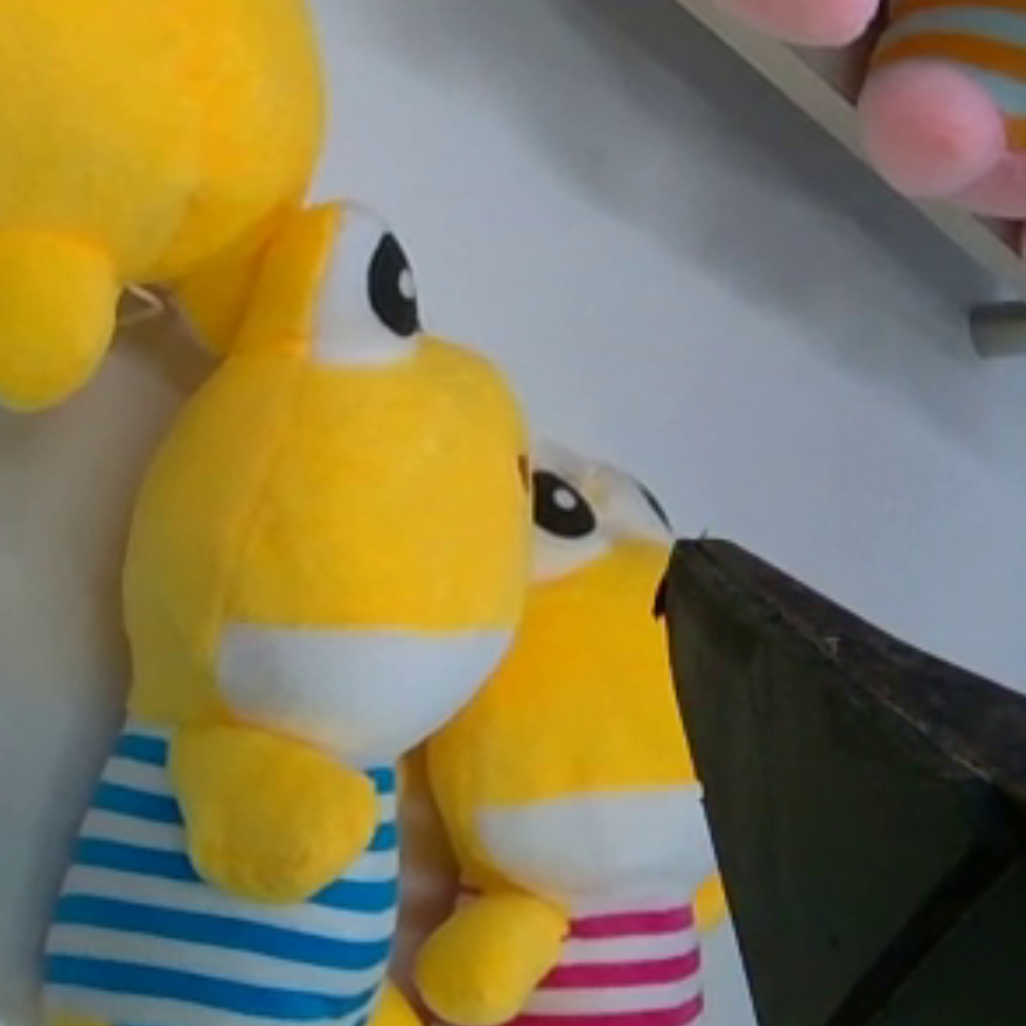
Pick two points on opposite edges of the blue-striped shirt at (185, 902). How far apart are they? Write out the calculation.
Real size ≈ 7.1 cm
Edges: (64, 882), (392, 938)
Size in the image = sqrt((392 - 64)^2 + (938 - 882)^2) = 333 px
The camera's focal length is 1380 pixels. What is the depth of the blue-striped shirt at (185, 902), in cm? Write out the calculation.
Distance from the camera = focal length * real size / size in the image = 1380 * 7.1 / 333 = 29.4 cm
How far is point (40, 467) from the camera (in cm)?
32.2
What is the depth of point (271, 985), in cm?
26.9
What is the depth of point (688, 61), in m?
0.485
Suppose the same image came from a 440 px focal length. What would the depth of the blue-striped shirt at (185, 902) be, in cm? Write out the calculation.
Distance from the camera = focal length * real size / size in the image = 440 * 7.1 / 333 = 9.4 cm
